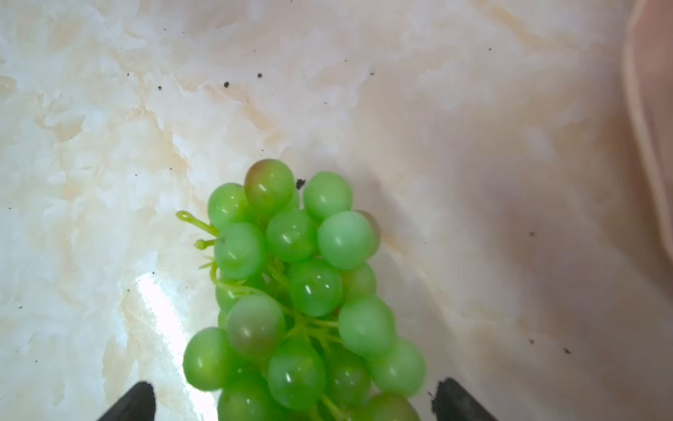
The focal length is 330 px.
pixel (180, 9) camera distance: 0.200 metres
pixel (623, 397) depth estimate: 0.145 metres
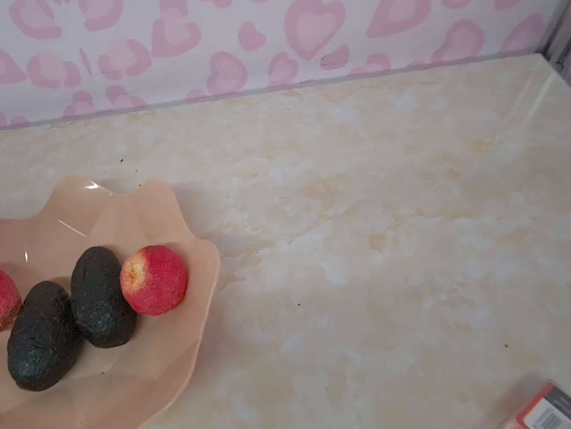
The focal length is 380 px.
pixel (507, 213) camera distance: 0.399 metres
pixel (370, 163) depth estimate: 0.441 metres
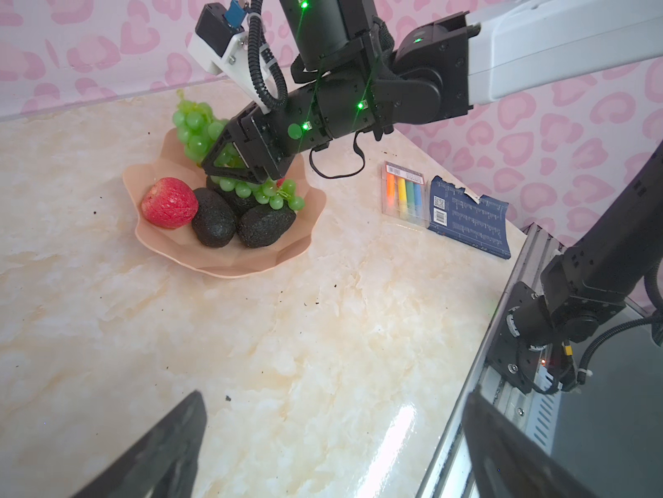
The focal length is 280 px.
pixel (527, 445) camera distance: 0.068 metres
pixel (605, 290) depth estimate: 0.320 metres
